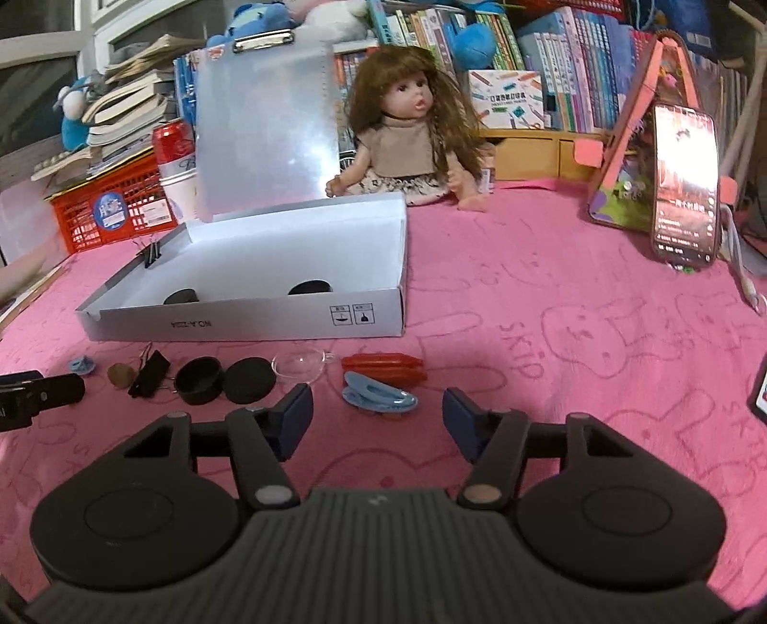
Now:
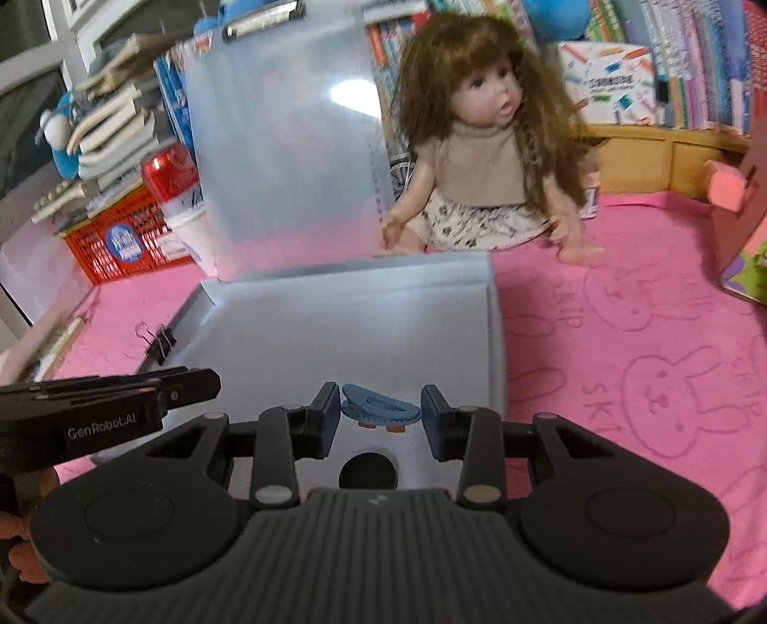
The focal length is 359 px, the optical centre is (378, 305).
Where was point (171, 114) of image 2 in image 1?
[179, 102]
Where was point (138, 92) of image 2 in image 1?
[158, 79]
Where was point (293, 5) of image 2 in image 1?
[286, 34]
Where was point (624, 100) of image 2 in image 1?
[518, 110]
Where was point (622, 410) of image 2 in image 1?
[499, 267]
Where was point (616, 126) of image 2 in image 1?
[512, 129]
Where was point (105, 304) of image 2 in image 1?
[84, 260]
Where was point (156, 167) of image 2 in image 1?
[165, 134]
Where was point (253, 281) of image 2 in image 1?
[229, 219]
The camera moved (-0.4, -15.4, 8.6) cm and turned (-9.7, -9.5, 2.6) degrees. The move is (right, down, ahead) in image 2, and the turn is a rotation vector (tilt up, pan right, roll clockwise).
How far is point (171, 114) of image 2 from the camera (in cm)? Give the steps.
Match in image 1: (179, 102)
Lens distortion: too large to triangulate
Depth by eye ≈ 36.5 cm
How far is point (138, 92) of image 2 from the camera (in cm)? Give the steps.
Match in image 1: (158, 79)
Lens distortion: too large to triangulate
Depth by eye ≈ 31.9 cm
